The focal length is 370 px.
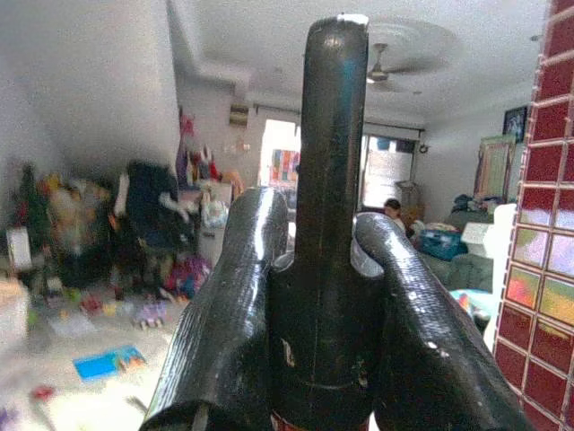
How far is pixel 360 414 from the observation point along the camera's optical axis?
6.9cm

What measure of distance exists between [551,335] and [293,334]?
16.68 inches

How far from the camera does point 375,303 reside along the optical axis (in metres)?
0.065

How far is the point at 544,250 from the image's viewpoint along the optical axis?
0.399 meters

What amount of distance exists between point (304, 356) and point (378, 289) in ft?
0.059

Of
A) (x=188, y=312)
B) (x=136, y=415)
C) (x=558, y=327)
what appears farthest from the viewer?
(x=136, y=415)

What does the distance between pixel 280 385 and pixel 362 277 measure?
0.027 meters

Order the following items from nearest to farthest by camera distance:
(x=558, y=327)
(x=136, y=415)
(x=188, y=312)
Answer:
(x=188, y=312) → (x=558, y=327) → (x=136, y=415)

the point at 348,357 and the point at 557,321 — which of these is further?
the point at 557,321

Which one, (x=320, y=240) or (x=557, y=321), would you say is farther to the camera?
(x=557, y=321)

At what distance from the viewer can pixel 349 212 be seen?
64 millimetres

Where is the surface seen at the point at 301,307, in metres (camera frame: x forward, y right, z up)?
(0.065, 0.002, -0.016)

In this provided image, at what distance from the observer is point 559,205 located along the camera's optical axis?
391mm

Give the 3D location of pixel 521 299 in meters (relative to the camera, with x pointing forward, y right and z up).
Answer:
(0.420, 0.267, -0.097)

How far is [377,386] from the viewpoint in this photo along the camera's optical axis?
6.7 centimetres

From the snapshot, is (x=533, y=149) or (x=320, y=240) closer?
(x=320, y=240)

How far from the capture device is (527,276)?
0.416m

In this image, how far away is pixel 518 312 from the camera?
1.385ft

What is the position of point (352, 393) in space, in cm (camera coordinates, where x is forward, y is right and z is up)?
(6.7, 1.1, -3.3)

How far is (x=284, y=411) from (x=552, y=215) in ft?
1.430

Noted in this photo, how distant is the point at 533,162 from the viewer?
0.433m
